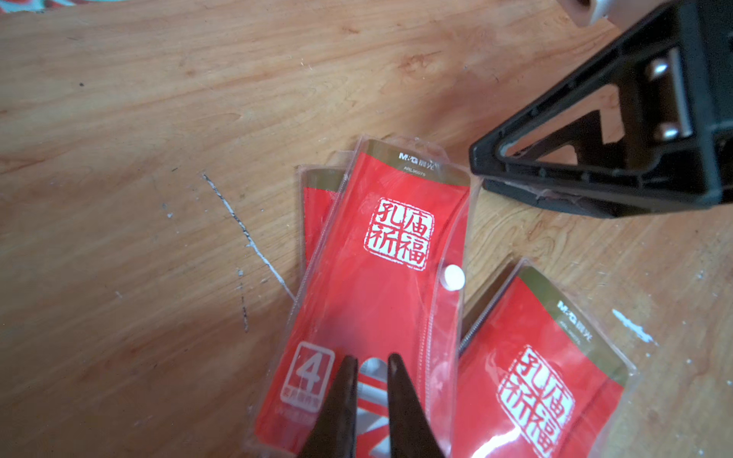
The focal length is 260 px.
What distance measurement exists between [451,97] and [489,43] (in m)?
0.114

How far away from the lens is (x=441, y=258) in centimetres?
14.3

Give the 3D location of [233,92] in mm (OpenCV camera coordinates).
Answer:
(-104, -91, 194)

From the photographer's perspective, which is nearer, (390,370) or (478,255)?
(390,370)

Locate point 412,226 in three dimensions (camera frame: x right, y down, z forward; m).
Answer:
(0.024, 0.002, 0.148)

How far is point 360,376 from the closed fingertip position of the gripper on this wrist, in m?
0.023

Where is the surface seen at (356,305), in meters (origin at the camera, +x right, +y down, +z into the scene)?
(-0.007, 0.039, 0.126)

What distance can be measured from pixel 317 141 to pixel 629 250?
0.251 metres

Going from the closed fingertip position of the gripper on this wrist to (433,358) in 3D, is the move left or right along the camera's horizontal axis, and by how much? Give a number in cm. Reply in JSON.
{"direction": "right", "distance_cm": 3.0}

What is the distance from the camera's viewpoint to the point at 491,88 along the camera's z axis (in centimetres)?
25.5

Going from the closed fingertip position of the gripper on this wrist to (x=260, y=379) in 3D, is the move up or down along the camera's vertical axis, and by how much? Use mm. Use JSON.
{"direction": "down", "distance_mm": 20}

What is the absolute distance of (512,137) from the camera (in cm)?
14.2

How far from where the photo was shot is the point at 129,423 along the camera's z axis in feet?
0.351

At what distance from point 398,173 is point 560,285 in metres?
0.132

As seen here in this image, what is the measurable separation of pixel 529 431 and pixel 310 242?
0.460ft

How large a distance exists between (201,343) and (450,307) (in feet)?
0.408

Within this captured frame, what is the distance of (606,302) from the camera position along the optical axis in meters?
0.175

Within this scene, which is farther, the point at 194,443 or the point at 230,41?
the point at 230,41

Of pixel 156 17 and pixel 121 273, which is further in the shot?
pixel 156 17

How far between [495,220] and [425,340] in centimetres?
10.4

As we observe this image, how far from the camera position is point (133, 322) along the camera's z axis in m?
0.122

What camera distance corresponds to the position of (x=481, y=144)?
14.8 centimetres

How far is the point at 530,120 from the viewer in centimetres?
13.9

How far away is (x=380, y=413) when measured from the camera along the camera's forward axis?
0.109 m

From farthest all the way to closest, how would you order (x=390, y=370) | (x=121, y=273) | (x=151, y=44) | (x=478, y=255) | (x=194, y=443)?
(x=151, y=44)
(x=478, y=255)
(x=121, y=273)
(x=194, y=443)
(x=390, y=370)

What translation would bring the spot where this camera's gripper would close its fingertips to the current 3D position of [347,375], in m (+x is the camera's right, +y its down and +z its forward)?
(-0.008, -0.003, -0.011)

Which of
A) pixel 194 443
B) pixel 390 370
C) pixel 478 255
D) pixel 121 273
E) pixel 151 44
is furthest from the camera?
pixel 151 44
